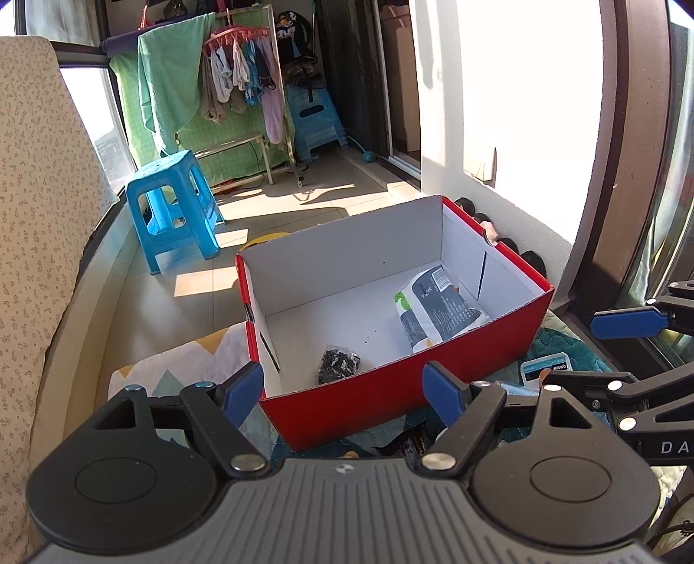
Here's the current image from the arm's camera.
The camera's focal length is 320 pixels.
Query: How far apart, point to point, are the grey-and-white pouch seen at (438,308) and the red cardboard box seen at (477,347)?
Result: 8.4 cm
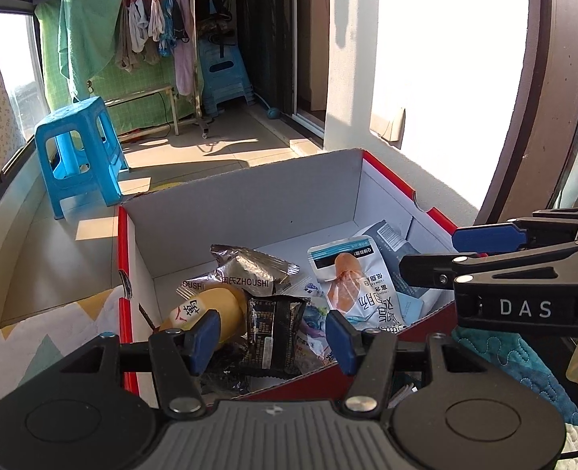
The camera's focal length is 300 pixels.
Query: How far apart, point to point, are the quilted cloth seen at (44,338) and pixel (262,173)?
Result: 32.3 cm
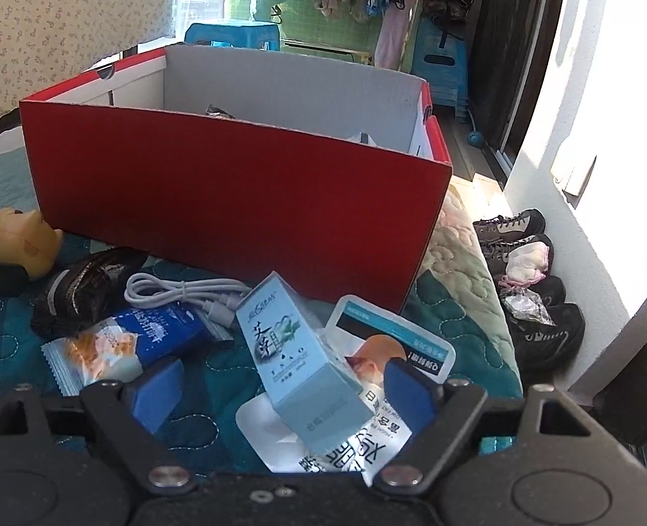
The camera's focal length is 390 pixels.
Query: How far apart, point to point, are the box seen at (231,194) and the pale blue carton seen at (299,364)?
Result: 10.2 cm
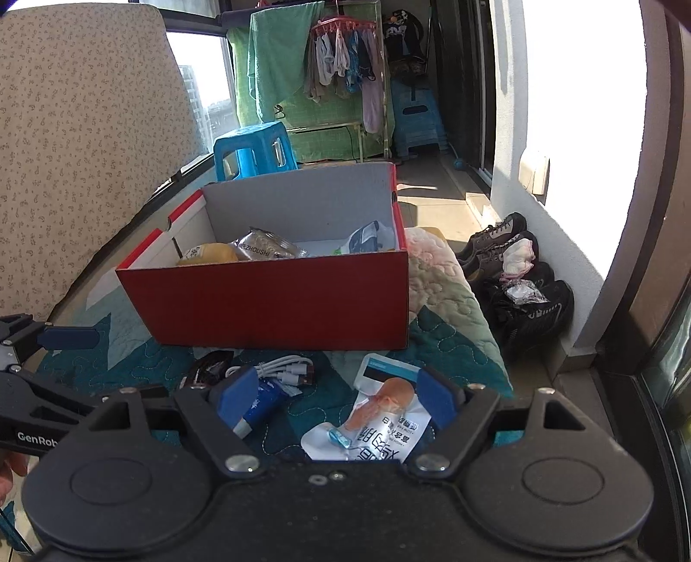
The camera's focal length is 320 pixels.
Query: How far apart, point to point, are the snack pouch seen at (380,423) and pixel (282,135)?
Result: 151.4 cm
